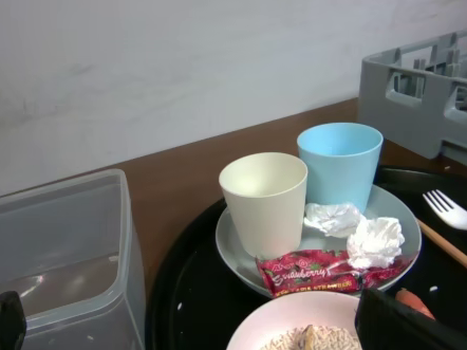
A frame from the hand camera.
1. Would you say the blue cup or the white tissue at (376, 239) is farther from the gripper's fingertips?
The blue cup.
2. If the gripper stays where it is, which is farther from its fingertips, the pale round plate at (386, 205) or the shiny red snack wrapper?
The pale round plate.
